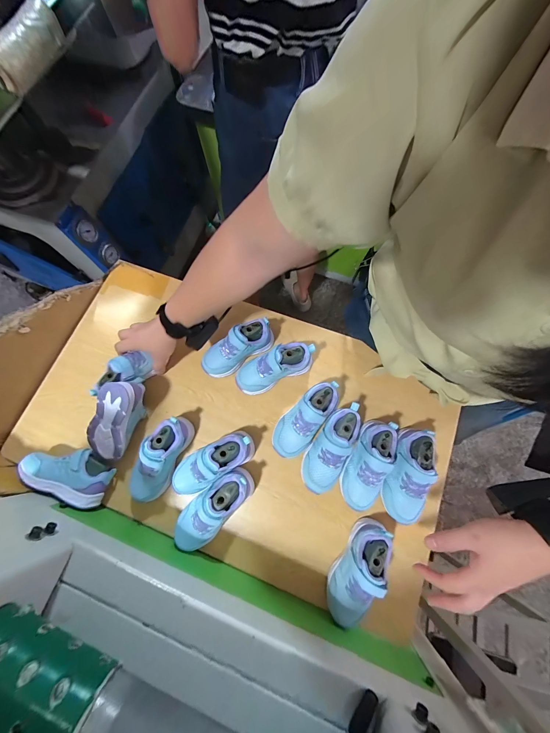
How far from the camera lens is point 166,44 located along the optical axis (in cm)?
48.9

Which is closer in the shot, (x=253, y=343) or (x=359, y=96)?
(x=359, y=96)

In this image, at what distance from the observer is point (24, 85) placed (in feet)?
1.557

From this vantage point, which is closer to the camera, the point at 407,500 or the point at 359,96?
the point at 359,96

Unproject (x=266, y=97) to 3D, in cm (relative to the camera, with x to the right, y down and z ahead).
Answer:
(-1.7, -54.5, 57.0)

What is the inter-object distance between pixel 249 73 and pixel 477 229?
60.0cm

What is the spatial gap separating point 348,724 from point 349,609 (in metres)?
0.120

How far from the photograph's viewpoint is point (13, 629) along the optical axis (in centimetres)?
28.0

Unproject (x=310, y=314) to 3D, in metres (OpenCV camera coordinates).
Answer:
(0.184, -0.265, 1.441)

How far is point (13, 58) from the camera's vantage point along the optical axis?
43.3 centimetres

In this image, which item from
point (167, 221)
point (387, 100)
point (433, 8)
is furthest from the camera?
point (167, 221)

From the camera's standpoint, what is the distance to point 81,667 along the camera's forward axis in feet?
0.883

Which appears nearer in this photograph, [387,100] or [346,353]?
[387,100]

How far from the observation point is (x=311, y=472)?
1.600 feet

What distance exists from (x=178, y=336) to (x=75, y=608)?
39.7 centimetres

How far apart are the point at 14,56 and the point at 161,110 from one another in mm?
688

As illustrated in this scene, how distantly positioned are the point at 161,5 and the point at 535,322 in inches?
26.08

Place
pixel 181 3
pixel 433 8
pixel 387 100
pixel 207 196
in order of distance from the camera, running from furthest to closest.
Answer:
pixel 207 196
pixel 181 3
pixel 387 100
pixel 433 8

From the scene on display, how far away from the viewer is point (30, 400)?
586mm

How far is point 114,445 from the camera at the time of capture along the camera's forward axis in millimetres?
501

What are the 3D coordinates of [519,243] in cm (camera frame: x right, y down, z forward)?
(15.9, -8.0, 18.2)

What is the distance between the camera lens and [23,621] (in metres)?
0.288

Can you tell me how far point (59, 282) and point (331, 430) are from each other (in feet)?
4.316
